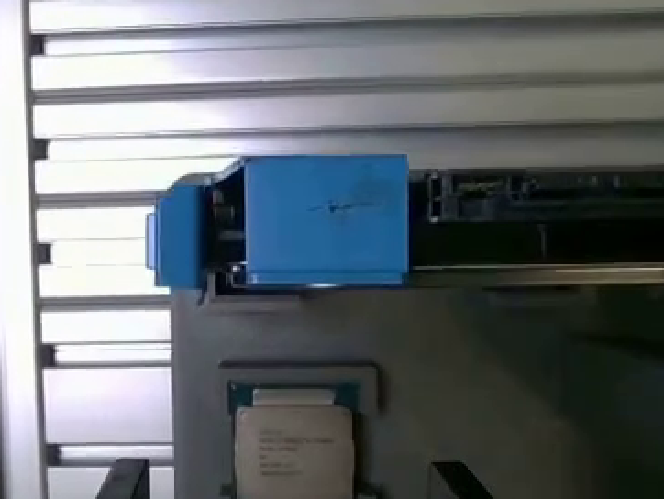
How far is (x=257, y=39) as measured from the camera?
276mm

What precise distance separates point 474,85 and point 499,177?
168mm

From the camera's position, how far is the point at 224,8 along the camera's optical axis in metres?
0.27

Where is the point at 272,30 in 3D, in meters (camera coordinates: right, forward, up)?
(-0.023, 0.276, 0.083)

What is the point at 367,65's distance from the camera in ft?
0.92

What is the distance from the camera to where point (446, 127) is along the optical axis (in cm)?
28.2

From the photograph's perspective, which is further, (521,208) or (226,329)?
(226,329)

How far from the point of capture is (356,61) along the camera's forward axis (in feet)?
0.91

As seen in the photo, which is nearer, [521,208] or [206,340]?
[521,208]

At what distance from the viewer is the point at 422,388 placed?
27.4cm

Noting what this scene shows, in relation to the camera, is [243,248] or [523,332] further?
[523,332]

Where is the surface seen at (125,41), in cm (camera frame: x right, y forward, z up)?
(-7.9, 27.1, 8.0)

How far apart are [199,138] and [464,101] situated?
3.99 inches

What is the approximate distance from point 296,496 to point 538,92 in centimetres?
17.4

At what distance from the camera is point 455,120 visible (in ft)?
0.93

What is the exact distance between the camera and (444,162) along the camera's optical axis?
28.3cm

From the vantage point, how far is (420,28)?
0.920ft

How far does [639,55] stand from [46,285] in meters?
0.24

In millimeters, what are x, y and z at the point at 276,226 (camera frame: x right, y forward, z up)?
(-9, 115, 4)

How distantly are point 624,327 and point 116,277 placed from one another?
19.0 cm

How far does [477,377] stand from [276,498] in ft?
0.28
